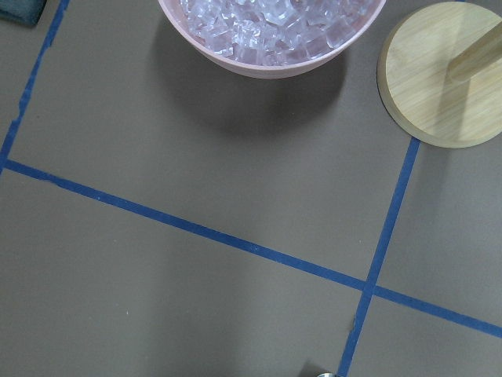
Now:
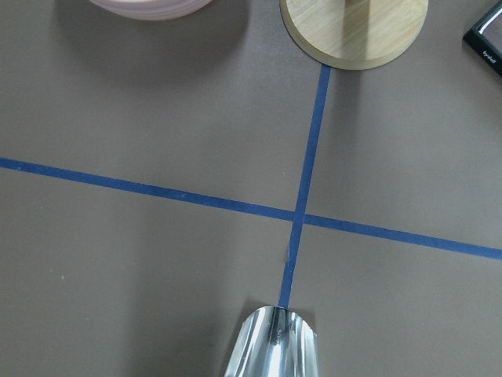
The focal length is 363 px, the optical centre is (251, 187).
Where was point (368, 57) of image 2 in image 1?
[461, 138]
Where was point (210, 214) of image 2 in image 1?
[281, 272]
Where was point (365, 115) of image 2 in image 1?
[449, 194]
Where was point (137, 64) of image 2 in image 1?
[228, 111]
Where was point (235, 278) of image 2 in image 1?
[298, 340]
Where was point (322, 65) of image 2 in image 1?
[412, 138]
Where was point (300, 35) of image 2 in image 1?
[395, 107]
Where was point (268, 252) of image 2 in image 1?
[334, 318]
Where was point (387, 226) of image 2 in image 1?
[457, 310]
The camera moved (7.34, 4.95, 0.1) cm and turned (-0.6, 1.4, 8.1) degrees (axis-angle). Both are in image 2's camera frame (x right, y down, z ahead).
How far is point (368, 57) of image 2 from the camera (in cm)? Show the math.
In image 1: (461, 138)
Lens distortion: small
Without the rotation = (461, 138) rotated by (0.6, -1.4, -8.1) degrees = (441, 107)
Shift in x = 441 - 368 = 73 px
Pixels from centre = 441 - 251 = 190 px
Depth = (focal length × move right - pixels from centre × move ahead) / shift = (363 × 7.34 - 190 × 0.1) / 73 = (2664.42 - 19) / 73 = 2645.42 / 73 = 36.2 cm
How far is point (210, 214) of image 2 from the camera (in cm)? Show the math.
In image 1: (281, 272)
Lens distortion: small
Without the rotation = (281, 272) rotated by (0.6, -1.4, -8.1) degrees = (283, 263)
Shift in x = 283 - 210 = 73 px
Pixels from centre = 283 - 251 = 32 px
Depth = (focal length × move right - pixels from centre × move ahead) / shift = (363 × 7.34 - 32 × 0.1) / 73 = (2664.42 - 3.2) / 73 = 2661.22 / 73 = 36.5 cm
